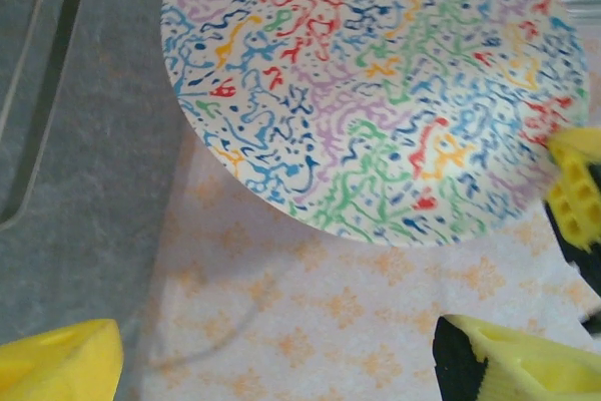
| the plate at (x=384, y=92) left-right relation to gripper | right |
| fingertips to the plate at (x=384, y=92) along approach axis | 15.7 centimetres |
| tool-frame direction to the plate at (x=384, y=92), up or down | up |
